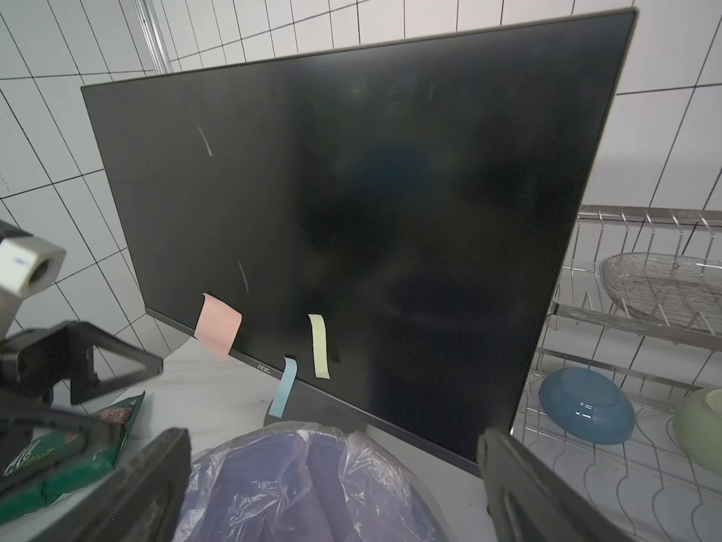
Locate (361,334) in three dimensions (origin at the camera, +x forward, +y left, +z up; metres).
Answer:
(0.324, 0.001, -0.063)

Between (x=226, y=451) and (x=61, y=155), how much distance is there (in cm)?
65.6

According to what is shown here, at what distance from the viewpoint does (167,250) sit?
423mm

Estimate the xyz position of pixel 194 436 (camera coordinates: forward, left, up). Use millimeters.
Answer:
(562, 325, -301)

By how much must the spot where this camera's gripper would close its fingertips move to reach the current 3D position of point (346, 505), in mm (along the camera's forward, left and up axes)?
(135, 5, -115)

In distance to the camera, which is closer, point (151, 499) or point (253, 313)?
point (151, 499)

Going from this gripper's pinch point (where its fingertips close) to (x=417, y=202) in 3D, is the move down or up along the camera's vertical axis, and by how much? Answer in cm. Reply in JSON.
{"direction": "up", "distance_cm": 10.2}

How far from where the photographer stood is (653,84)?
395mm

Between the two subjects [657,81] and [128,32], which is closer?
[657,81]

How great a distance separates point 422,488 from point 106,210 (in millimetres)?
775

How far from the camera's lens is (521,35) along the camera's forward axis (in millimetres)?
186

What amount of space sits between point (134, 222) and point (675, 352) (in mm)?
886

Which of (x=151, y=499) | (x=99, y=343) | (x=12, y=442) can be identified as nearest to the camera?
(x=151, y=499)

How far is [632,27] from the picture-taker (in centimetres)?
16.9

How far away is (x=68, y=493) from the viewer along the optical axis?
46.0cm

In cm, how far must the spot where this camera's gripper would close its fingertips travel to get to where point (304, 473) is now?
20.3

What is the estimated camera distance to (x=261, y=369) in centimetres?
42.6

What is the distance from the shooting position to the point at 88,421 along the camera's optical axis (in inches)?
6.93

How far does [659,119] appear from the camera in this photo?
40.7 centimetres

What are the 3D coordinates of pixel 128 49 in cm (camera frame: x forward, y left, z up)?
(61.4, 50.3, 44.8)

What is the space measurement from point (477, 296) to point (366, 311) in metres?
0.107

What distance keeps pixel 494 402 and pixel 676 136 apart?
0.396 meters

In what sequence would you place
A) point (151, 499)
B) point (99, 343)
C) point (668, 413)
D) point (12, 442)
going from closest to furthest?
point (151, 499) → point (12, 442) → point (99, 343) → point (668, 413)

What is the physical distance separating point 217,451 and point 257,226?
208 millimetres

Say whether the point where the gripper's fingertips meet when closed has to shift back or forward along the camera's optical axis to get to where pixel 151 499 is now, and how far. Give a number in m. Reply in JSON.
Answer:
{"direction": "back", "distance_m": 0.023}

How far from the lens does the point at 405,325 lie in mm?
297

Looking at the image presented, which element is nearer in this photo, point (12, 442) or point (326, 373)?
point (12, 442)
